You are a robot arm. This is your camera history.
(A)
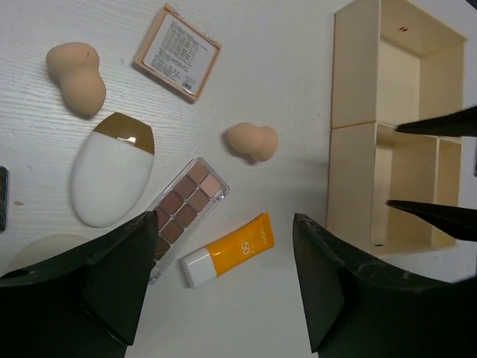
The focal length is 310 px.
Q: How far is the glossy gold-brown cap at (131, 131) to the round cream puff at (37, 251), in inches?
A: 5.0
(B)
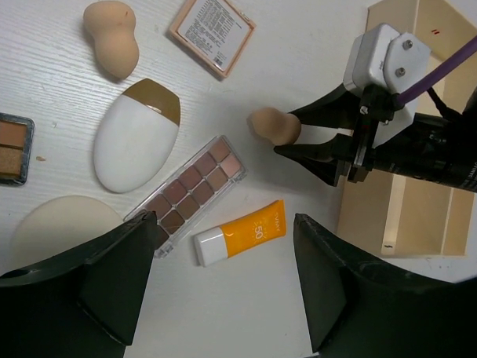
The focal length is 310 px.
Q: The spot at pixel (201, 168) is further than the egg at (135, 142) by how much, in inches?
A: 2.0
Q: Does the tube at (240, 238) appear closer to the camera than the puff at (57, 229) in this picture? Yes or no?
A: No.
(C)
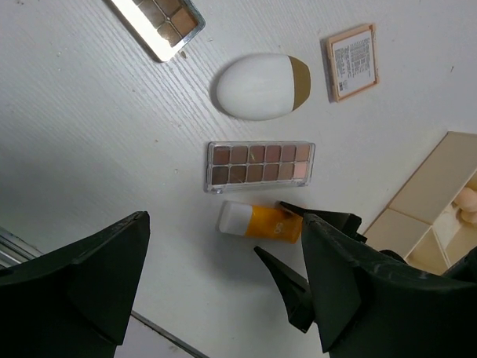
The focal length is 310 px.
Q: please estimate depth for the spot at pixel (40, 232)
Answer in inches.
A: 10.1
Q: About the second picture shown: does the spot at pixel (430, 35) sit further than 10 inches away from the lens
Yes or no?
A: Yes.
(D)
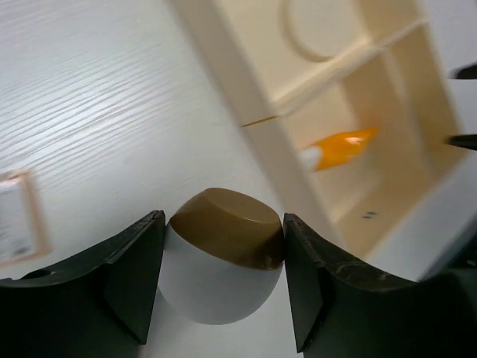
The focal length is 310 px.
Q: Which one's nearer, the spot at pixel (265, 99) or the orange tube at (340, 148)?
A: spot at pixel (265, 99)
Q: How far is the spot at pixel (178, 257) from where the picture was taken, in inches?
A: 5.2
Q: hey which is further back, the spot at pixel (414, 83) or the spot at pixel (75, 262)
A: spot at pixel (414, 83)
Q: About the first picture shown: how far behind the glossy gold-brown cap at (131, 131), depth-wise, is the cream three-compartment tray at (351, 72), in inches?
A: 5.4
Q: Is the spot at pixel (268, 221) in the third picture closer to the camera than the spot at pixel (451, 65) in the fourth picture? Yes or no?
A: Yes.
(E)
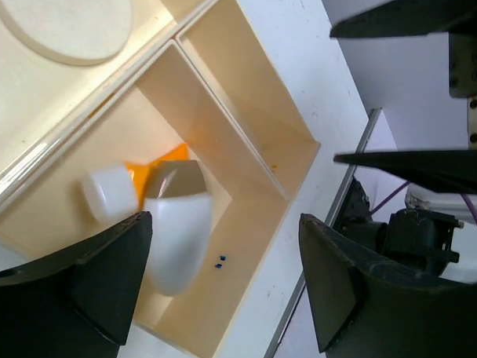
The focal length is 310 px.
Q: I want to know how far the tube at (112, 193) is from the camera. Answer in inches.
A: 7.3
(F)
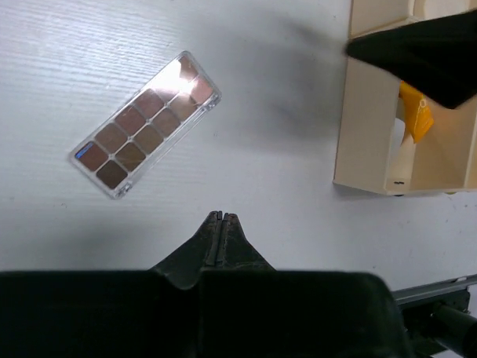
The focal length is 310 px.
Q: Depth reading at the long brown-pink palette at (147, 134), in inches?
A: 10.2
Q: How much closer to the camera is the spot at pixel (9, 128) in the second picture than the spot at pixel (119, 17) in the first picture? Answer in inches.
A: 2.3
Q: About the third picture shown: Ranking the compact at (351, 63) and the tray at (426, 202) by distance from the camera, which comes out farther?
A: tray
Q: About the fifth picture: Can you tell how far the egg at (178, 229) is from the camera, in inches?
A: 8.2
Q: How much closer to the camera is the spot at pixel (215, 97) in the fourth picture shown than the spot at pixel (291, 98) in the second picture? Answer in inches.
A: 2.3
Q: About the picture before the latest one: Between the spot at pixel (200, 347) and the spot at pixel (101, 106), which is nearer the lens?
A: spot at pixel (101, 106)
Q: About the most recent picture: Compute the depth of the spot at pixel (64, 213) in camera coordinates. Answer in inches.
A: 9.5
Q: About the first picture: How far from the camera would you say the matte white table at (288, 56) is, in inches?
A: 15.4
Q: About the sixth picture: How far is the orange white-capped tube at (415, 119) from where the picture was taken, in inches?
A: 14.7
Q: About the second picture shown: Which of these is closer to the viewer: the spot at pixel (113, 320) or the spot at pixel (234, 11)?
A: spot at pixel (113, 320)
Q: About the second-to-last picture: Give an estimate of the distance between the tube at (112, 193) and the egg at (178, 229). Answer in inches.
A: 1.9
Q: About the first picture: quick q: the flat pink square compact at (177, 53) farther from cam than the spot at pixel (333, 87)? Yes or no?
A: No.
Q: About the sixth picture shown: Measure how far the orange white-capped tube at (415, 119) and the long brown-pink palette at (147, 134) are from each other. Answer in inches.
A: 12.4
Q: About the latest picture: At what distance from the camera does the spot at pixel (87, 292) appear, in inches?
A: 1.3
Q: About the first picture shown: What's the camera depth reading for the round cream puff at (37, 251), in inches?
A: 9.9
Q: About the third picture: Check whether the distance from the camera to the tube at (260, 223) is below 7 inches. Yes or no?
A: No.
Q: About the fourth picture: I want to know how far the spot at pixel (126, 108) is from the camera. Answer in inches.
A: 10.8
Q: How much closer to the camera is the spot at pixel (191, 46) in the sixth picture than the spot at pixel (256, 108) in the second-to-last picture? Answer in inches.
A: 1.7
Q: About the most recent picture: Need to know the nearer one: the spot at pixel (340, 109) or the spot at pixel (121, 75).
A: spot at pixel (121, 75)
